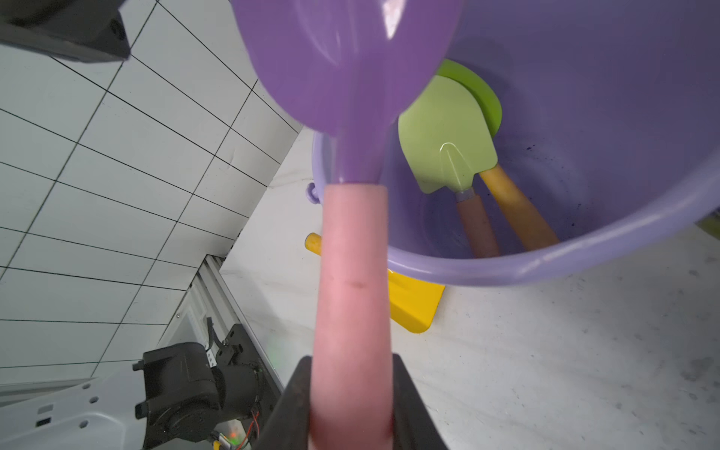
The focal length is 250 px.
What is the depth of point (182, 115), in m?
0.440
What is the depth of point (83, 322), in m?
0.456
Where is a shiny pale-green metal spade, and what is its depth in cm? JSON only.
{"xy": [446, 141], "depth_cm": 22.6}
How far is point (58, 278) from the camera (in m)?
0.409
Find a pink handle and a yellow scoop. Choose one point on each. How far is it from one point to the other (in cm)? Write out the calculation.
Pink handle: at (351, 381), depth ~ 6.5 cm
Yellow scoop: at (416, 296), depth ~ 28.1 cm
Gap across the image ~ 8.2 cm
Depth gap = 28.1 - 6.5 = 21.6 cm
Distance = sqrt(gap across the image**2 + depth gap**2) = sqrt(8.2**2 + 21.6**2) = 23.1 cm
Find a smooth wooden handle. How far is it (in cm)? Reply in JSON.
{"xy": [521, 208], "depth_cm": 21.7}
